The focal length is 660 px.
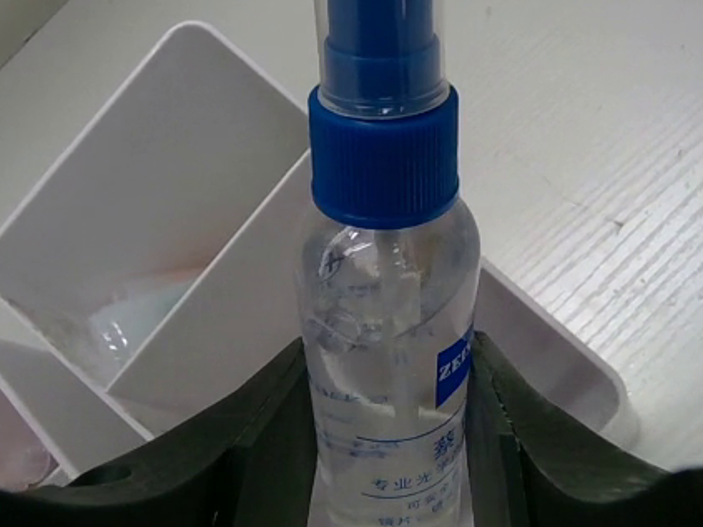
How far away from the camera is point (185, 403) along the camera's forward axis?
0.652 ft

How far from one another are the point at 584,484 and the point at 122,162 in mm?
168

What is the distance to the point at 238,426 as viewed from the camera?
94 mm

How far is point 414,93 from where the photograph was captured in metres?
0.090

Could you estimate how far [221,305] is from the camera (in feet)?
0.621

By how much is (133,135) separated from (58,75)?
0.298 metres

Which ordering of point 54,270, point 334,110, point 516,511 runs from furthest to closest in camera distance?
point 54,270 > point 334,110 > point 516,511

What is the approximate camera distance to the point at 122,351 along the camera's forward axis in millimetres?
189

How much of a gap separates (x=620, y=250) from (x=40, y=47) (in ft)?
1.354

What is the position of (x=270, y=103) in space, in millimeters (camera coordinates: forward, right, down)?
(191, -23, -46)

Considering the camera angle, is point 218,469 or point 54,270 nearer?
point 218,469

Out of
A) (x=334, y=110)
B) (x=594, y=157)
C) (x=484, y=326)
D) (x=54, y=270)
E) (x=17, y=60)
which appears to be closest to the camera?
(x=334, y=110)

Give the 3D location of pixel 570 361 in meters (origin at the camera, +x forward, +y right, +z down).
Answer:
(0.168, 0.058, 0.026)

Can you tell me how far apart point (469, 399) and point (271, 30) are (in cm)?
29.6

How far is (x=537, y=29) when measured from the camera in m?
0.291

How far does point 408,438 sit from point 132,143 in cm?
12.3

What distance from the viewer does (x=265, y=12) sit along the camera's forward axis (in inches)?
14.87

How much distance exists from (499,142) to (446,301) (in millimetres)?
188

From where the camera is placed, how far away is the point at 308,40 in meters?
0.354

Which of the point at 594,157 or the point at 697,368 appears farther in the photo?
the point at 594,157

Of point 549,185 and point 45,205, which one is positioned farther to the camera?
point 549,185

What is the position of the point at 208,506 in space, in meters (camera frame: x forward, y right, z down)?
(0.069, -0.014, 0.025)

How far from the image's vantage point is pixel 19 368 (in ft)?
0.629
